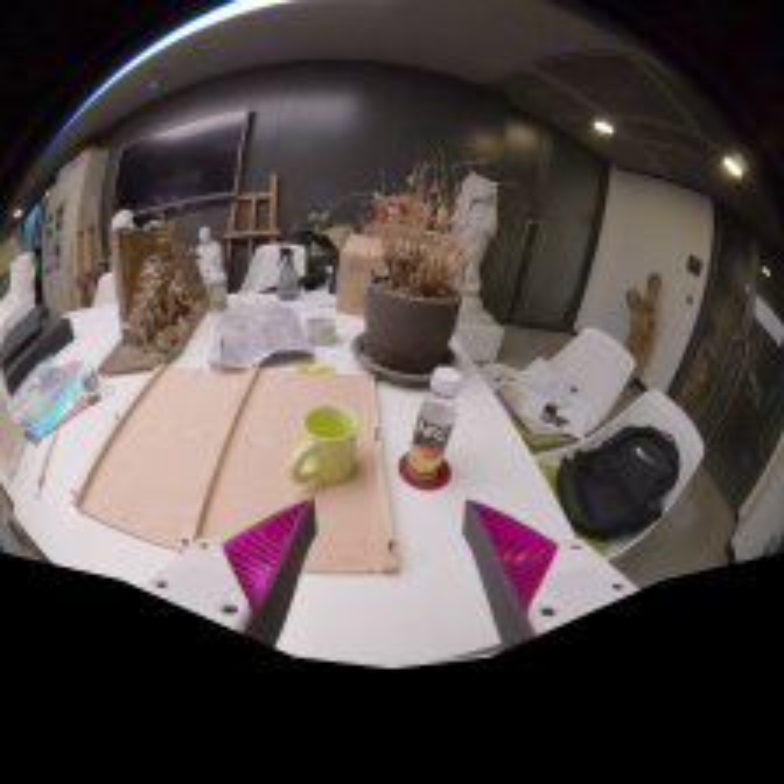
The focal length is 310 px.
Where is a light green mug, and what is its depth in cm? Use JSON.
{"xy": [330, 446], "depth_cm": 40.0}
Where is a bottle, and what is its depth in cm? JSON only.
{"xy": [435, 418], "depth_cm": 40.8}
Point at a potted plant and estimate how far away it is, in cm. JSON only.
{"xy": [411, 313], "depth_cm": 62.7}
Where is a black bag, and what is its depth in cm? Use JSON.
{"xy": [617, 488], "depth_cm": 69.7}
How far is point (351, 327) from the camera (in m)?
0.948
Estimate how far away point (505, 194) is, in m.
2.549
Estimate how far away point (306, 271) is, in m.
1.882
